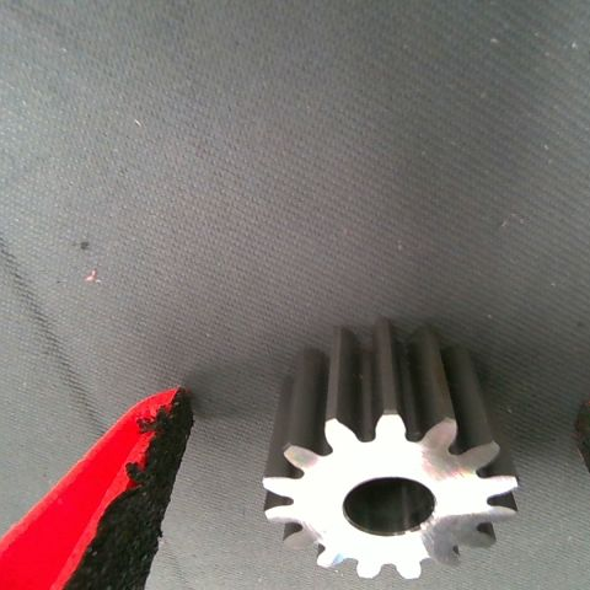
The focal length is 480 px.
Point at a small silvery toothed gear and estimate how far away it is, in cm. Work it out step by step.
Location: (389, 472)
Edge pixels: (267, 496), (484, 412)
Size in the image = √((484 − 267)² + (496 − 412)²) = 233 px
Actual size ≈ 3.8 cm
Depth = focal length × actual size / size in the image = 480 × 3.8 / 233 = 7.8 cm
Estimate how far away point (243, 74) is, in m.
0.068
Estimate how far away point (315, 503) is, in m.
0.076
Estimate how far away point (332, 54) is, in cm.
6.6
